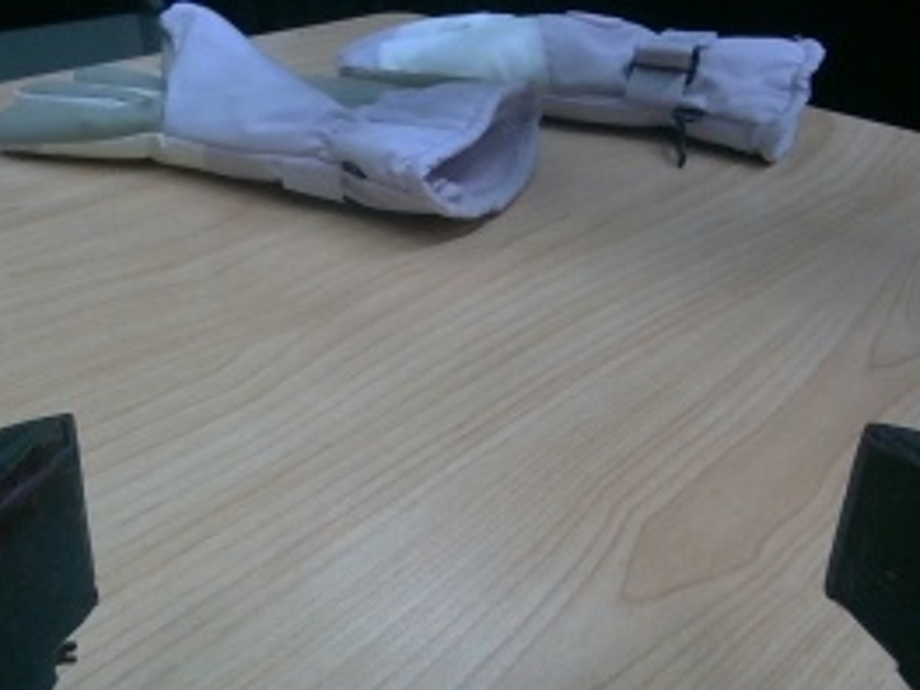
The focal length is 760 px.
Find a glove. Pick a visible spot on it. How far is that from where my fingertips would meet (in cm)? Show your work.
Where the fingertips would meet: pixel (453, 471), depth ≈ 11.4 cm
Glove: pixel (701, 82), depth ≈ 35.4 cm
Forward = object depth − fingertip depth = 35.4 − 11.4 = 24.0 cm
Right of the fingertips ≈ 13.7 cm
Down from the fingertips ≈ -16.6 cm
Distance = √(forward² + right² + down²) = √(24.0² + 13.7² + (-16.6)²) = 32.2 cm
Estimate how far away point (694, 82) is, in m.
0.356
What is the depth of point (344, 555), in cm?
16.7
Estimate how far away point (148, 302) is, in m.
0.253
